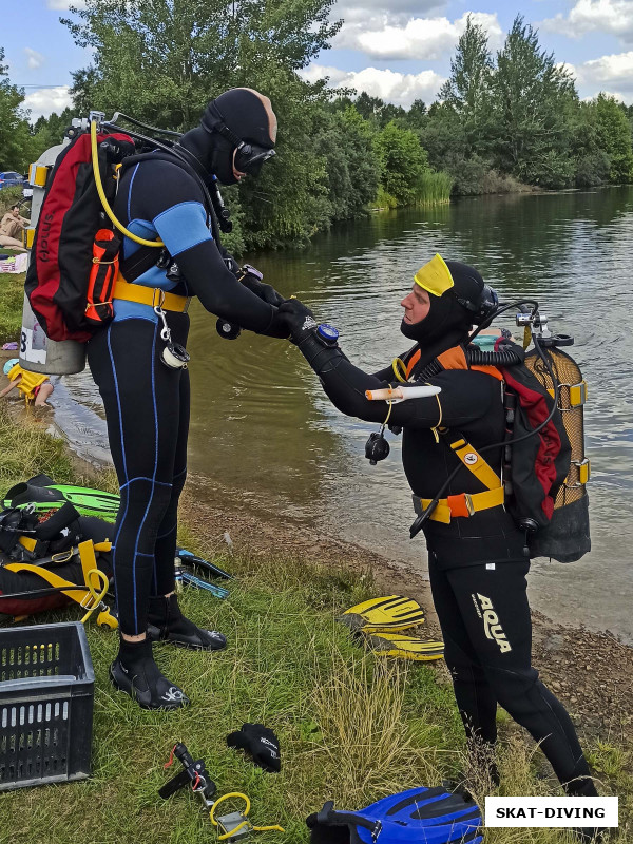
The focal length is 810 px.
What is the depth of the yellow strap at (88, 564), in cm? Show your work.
Endpoints: (82, 542), (90, 589)
Physical size ~ 22.7 cm
Apparent size = sqrt((90 - 82)**2 + (589 - 542)**2) = 48 px
Distance = focal length * physical size / apparent size = 810 * 22.7 / 48 = 383.1 cm
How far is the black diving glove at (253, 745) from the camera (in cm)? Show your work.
Endpoints: (228, 734), (280, 770)
Physical size ~ 22.9 cm
Apparent size = sqrt((280 - 228)**2 + (770 - 734)**2) = 63 px
Distance = focal length * physical size / apparent size = 810 * 22.9 / 63 = 294.4 cm
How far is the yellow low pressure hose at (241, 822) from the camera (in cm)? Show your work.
Endpoints: (213, 826), (280, 826)
Physical size ~ 22.0 cm
Apparent size = 280 - 213 = 67 px
Distance = focal length * physical size / apparent size = 810 * 22.0 / 67 = 266.0 cm
